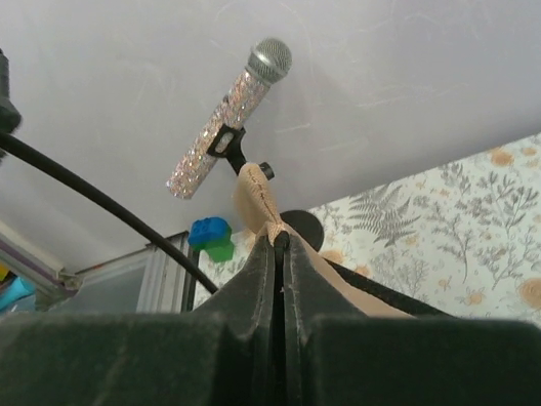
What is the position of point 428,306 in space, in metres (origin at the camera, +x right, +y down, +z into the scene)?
(0.190, 0.123, 0.476)

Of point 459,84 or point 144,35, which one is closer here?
point 144,35

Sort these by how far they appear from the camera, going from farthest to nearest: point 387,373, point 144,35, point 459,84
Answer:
1. point 459,84
2. point 144,35
3. point 387,373

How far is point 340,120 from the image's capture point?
59.5cm

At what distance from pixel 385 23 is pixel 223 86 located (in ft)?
0.751

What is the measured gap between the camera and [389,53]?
1.717 feet

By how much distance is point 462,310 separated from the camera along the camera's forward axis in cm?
46.4

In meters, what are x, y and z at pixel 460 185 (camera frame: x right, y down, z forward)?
(0.282, -0.027, 0.583)

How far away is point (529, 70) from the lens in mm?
540

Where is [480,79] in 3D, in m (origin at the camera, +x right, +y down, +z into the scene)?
(0.295, -0.174, 0.549)

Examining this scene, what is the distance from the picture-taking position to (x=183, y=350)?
3.3cm

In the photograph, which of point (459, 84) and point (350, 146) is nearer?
point (459, 84)

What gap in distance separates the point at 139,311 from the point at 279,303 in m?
0.665

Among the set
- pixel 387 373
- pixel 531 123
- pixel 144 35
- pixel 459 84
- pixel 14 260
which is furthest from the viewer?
pixel 14 260

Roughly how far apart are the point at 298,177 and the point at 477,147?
11.49 inches

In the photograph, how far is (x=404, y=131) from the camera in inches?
23.98

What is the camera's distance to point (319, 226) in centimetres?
63.4

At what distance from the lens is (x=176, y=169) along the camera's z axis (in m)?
0.521

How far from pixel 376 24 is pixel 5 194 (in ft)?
2.128

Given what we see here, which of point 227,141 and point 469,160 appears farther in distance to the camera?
point 469,160

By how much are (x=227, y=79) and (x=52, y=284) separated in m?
0.540

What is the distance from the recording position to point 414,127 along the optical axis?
60.3 centimetres
